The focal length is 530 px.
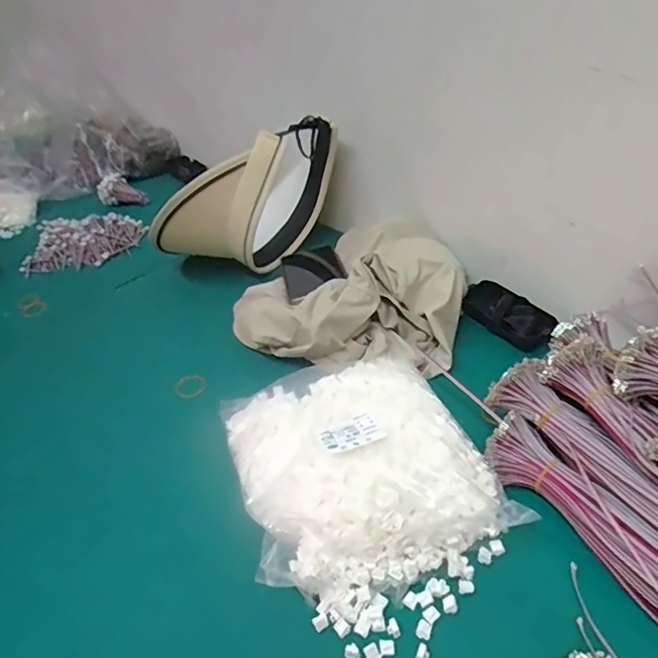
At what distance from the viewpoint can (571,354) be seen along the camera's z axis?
1.389 ft

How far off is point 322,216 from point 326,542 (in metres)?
0.49

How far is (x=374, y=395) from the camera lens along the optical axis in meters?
0.48

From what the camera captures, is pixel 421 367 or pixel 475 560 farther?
pixel 421 367

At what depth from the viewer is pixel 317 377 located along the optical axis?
0.51 metres

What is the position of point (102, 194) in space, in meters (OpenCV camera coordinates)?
(-0.401, -0.239, 0.943)

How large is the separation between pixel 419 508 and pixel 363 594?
73mm

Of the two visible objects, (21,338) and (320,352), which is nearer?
(320,352)

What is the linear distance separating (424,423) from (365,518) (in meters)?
0.10

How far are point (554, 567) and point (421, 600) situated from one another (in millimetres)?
100

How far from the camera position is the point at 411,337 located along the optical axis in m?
0.58

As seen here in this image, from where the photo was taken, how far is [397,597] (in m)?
0.38

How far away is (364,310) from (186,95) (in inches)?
37.76

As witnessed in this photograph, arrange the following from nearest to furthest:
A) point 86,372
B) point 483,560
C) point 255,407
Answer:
1. point 483,560
2. point 255,407
3. point 86,372

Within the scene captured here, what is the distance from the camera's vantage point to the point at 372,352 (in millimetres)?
554

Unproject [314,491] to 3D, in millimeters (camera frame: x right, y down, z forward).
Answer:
(-11, 125, 408)

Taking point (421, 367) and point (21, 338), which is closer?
point (421, 367)

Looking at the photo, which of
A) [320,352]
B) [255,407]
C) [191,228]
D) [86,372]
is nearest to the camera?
[255,407]

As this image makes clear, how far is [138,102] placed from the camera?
44.72 inches

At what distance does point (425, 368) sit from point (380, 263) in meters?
0.12

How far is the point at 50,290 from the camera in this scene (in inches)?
31.17

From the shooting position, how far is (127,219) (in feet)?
2.92

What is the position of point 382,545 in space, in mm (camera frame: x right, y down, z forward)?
(38, 157, 385)
